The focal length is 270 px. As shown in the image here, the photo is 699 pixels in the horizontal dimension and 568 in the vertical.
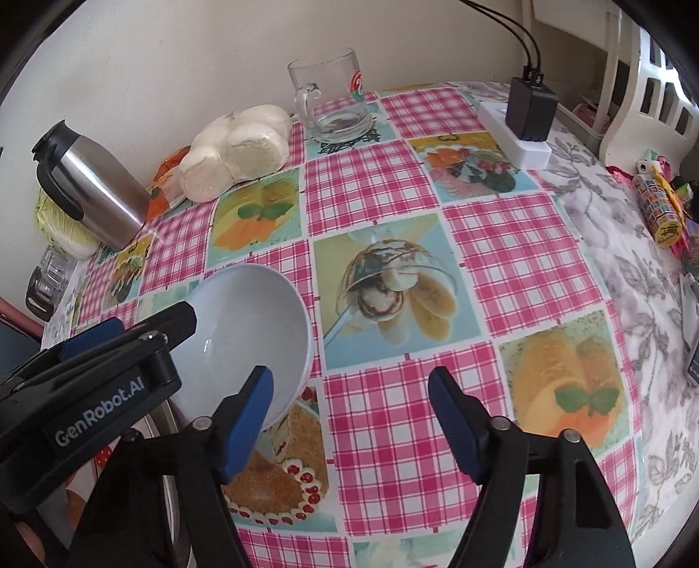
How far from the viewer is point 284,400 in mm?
136

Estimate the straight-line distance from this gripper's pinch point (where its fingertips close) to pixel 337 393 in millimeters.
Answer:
60

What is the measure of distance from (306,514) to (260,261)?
223mm

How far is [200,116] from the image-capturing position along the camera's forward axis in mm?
358

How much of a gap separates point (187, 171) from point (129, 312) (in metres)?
0.20

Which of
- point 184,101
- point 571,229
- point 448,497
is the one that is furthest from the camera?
point 184,101

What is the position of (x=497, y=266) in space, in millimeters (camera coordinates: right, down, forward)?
(120, -27, 190)

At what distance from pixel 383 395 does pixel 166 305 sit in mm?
254

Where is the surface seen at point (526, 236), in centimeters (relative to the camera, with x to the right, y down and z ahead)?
(15.7, -5.7, 19.3)

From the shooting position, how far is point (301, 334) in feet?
0.50

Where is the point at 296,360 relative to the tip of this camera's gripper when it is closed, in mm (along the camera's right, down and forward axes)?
(-31, -2, 21)

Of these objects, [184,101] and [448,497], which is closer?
[448,497]

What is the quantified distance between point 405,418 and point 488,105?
36.5 centimetres

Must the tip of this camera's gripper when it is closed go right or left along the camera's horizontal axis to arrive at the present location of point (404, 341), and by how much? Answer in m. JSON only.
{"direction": "right", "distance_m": 0.039}

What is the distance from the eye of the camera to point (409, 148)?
265mm

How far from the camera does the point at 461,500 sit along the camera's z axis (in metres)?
0.13

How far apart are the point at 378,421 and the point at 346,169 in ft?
0.81

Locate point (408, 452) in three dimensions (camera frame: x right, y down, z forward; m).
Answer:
(0.040, 0.101, 0.154)

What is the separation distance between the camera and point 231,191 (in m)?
0.30

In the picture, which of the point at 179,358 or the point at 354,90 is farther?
the point at 354,90

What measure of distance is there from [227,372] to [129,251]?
1.144 ft

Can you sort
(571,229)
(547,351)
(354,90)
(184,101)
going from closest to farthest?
(547,351)
(571,229)
(354,90)
(184,101)

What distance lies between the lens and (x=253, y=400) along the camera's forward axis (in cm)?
8.9

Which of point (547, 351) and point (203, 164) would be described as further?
point (203, 164)

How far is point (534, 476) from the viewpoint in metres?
0.12

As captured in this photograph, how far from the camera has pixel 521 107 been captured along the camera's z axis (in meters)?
0.17

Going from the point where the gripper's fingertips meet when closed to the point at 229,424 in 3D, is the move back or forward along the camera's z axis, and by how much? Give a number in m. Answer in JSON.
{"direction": "back", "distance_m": 0.058}
